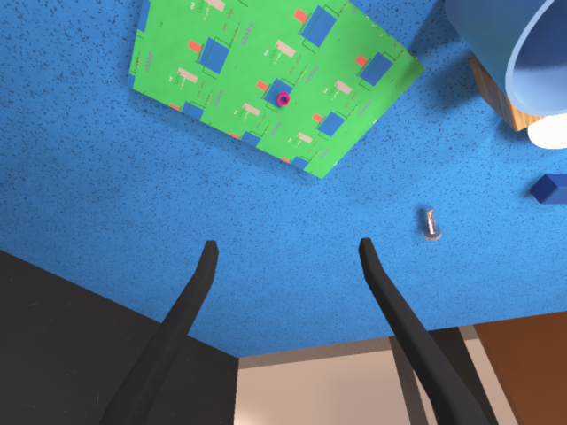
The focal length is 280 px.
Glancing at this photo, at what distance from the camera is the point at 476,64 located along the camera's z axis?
22.6cm

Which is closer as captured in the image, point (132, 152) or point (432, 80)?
point (432, 80)

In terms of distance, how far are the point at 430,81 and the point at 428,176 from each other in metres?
0.122

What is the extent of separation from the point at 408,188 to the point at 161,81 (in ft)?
0.964

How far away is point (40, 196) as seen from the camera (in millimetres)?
352

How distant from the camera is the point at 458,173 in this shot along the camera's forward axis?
1.097 feet

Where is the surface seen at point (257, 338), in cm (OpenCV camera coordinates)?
(-7.3, 35.3, 78.4)

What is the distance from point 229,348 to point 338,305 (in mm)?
420

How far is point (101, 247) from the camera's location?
0.438m

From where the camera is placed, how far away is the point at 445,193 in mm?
359

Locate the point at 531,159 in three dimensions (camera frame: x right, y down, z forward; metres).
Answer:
(0.283, -0.060, 0.320)

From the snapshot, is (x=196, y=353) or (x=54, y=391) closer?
(x=54, y=391)

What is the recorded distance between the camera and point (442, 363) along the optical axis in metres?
0.091

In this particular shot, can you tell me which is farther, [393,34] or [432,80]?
[432,80]

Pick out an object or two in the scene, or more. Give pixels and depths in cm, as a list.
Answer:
- bolt (431,229): 38.9 cm
- nut (283,102): 23.9 cm
- block (551,189): 32.7 cm
- cup (503,42): 13.8 cm
- book (269,57): 21.5 cm

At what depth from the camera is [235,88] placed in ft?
0.760

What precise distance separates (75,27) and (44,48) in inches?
1.42

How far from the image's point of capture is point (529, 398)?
1705 mm
